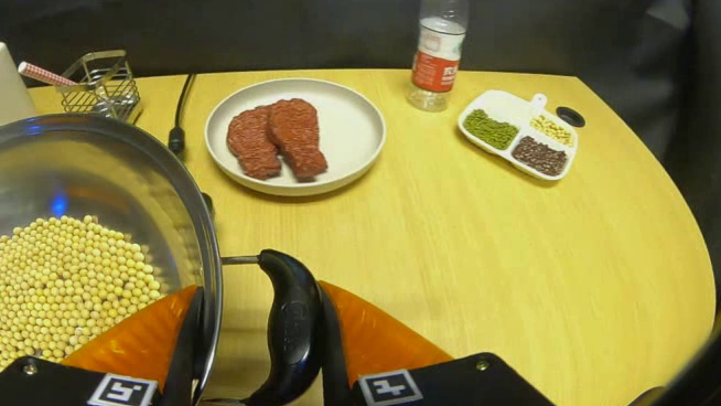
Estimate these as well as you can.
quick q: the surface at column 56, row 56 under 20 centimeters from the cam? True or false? false
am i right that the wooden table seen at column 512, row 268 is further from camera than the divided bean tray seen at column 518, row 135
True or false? false
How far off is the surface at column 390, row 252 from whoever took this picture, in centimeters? Around 31.9 centimeters.
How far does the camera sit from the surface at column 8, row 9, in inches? About 11.1 inches.
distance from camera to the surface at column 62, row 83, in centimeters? About 26.8 centimeters from the camera.
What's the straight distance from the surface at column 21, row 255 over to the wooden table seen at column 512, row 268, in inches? Somewhere around 15.8 inches.
